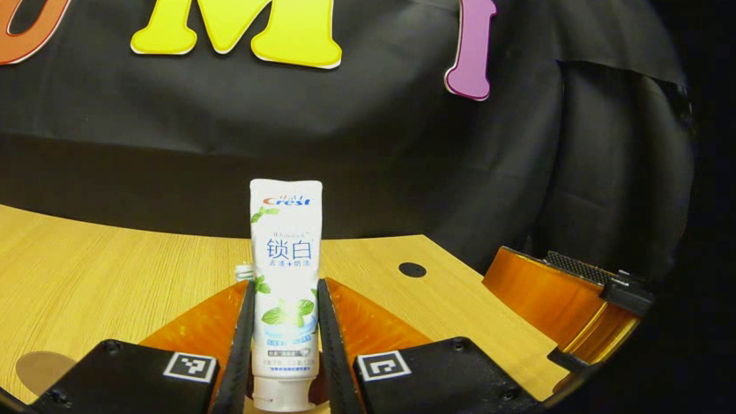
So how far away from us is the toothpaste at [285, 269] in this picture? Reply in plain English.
It's about 11.7 centimetres away.
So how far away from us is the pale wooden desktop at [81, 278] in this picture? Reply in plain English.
It's about 20.9 centimetres away.
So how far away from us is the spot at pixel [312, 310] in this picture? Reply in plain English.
It's about 11.6 centimetres away.
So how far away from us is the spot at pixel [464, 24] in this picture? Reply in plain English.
It's about 46.3 centimetres away.
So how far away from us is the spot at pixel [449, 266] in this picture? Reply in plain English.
It's about 53.5 centimetres away.
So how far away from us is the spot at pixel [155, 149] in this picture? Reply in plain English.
It's about 31.9 centimetres away.
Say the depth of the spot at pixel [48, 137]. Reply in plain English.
I'd estimate 20.4 centimetres.
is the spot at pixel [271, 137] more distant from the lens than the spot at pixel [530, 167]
No.
